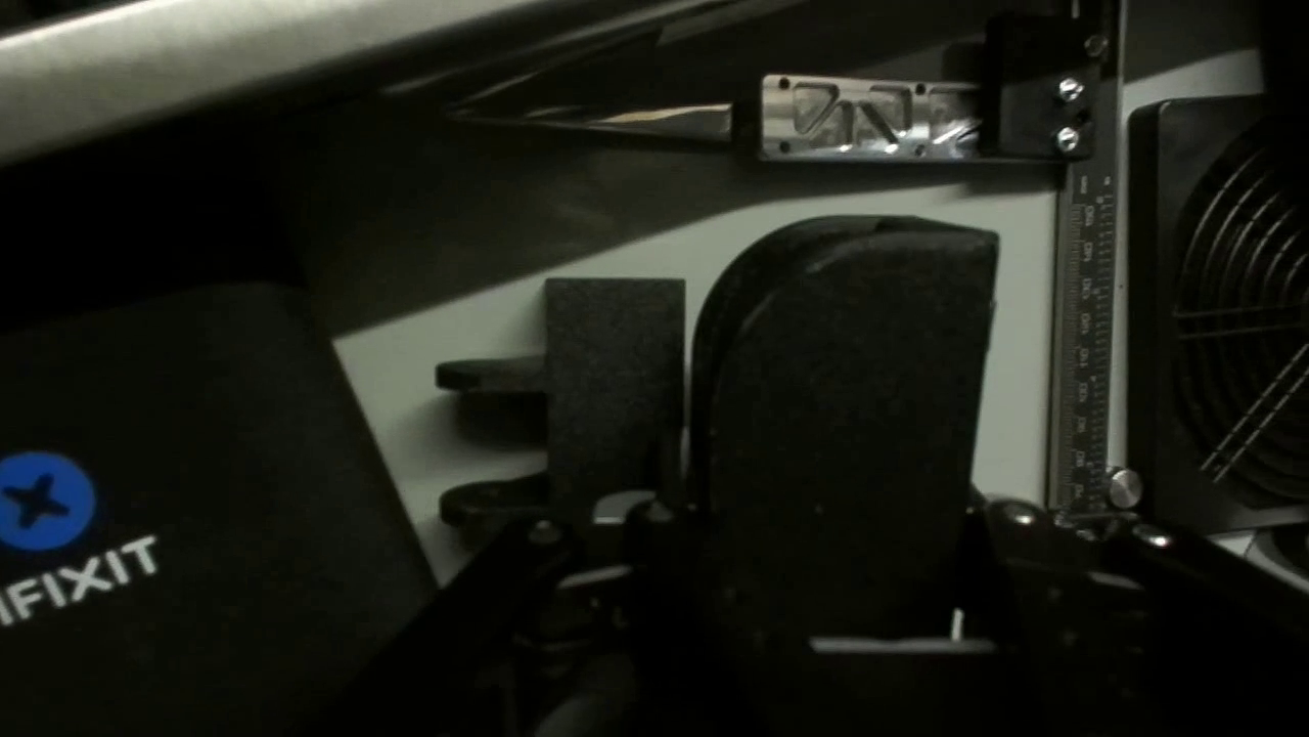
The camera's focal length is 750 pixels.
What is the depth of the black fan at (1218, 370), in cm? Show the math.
Actual size ≈ 12.5 cm
Opposite edges: (1218, 98), (1218, 530)
Size in the image = 530 - 98 = 432 px
Depth = focal length * actual size / size in the image = 750 * 12.5 / 432 = 21.7 cm
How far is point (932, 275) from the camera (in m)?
0.115
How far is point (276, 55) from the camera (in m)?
0.119
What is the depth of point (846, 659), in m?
0.092
